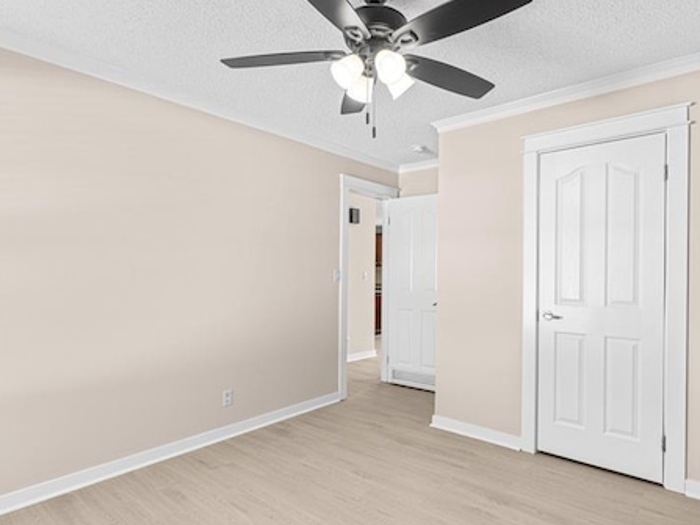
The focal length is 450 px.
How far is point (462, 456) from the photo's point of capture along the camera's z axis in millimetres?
3037

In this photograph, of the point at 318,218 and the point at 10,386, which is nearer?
the point at 10,386

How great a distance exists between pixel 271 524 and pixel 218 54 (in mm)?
2545

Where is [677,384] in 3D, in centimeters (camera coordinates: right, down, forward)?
(190, 71, 247)

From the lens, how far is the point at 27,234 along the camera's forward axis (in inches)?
101

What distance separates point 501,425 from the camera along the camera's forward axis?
3.23 m

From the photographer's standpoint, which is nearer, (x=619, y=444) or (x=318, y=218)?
(x=619, y=444)

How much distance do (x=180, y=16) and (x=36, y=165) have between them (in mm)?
1154

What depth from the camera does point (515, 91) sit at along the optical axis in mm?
3046

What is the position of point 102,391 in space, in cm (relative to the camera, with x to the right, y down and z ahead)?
(-150, 79, 282)

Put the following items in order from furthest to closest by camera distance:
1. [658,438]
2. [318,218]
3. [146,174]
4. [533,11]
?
[318,218] > [146,174] > [658,438] > [533,11]

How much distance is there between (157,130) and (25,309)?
4.46 feet

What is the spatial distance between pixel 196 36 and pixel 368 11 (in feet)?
3.65

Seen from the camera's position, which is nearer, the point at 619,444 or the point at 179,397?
the point at 619,444

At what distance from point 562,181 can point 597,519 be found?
2046 mm

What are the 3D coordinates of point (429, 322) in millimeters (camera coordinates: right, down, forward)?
(879, 652, 4843)

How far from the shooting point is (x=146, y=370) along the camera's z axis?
303 cm

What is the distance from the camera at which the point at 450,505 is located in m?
2.39

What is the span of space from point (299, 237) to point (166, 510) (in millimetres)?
2312

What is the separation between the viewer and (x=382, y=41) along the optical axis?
190 centimetres

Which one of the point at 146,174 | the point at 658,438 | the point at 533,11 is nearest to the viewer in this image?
the point at 533,11

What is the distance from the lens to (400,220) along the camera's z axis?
5030 mm

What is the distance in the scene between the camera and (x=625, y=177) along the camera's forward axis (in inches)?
107
